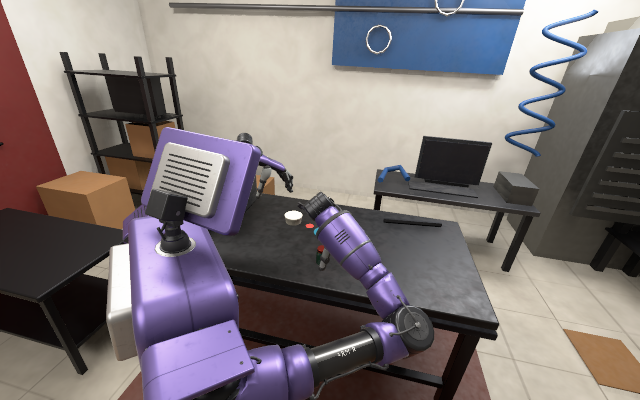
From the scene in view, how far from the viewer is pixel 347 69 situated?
3644mm

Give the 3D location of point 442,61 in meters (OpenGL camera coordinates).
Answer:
(1.435, 1.623, -3.297)

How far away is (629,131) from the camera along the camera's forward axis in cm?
238.2

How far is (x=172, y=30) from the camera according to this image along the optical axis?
3933 millimetres

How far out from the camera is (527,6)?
9.811ft

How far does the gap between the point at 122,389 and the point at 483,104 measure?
4.348m

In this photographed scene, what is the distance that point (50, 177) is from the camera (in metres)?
3.130

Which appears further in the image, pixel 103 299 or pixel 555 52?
pixel 555 52

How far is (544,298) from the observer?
2.581 m

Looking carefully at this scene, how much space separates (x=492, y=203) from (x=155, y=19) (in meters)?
4.846

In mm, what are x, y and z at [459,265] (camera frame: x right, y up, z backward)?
(819, -385, -1653)

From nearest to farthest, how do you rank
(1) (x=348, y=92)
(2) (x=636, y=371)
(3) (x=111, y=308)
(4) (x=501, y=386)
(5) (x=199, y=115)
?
(3) (x=111, y=308), (4) (x=501, y=386), (2) (x=636, y=371), (1) (x=348, y=92), (5) (x=199, y=115)

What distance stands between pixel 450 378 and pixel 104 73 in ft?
13.005

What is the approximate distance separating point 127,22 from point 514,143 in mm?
5123

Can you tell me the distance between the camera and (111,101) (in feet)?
11.608

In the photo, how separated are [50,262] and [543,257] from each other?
4372 mm

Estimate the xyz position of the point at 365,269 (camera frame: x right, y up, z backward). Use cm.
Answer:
(13.5, -20.5, -83.2)

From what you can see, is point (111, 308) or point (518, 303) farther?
point (518, 303)

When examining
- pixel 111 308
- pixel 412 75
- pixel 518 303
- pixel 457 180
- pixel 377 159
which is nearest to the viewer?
pixel 111 308

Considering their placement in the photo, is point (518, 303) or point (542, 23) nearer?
point (518, 303)

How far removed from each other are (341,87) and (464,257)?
2.813 metres

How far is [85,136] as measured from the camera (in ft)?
11.305

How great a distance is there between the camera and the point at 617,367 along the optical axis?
1995 mm
